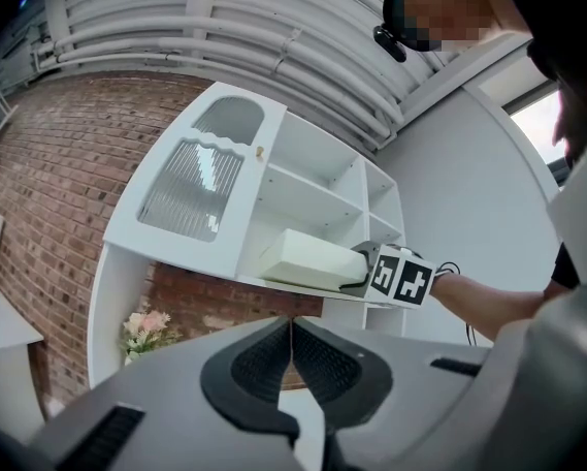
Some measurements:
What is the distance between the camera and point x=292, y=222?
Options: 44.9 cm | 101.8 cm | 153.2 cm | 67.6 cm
67.6 cm
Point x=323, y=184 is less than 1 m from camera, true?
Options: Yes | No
Yes
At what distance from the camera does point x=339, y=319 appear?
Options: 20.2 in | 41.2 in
20.2 in
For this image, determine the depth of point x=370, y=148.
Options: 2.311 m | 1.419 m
1.419 m
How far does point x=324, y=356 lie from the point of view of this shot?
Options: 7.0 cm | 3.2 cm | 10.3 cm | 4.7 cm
7.0 cm
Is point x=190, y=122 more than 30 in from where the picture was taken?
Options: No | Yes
No
